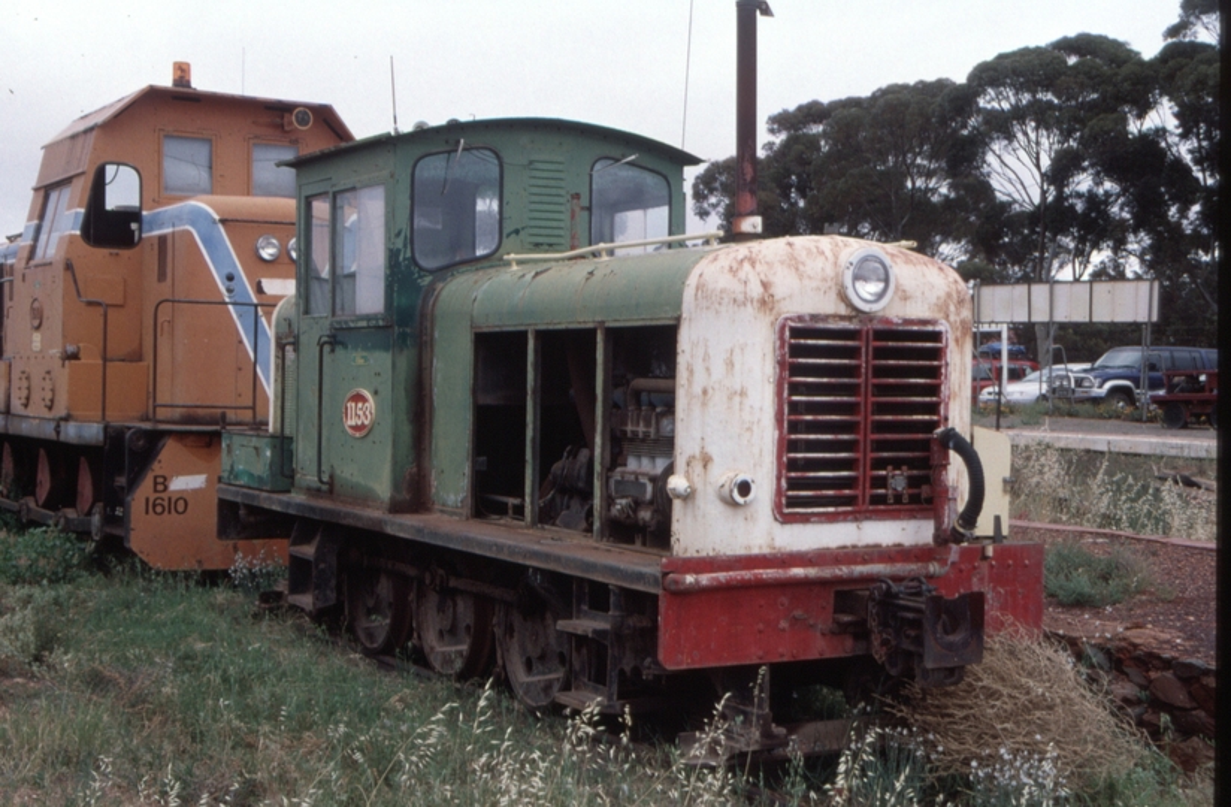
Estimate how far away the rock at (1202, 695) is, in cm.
632.8
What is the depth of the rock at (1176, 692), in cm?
644.9
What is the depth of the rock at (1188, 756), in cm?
622.3
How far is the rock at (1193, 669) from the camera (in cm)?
634.4
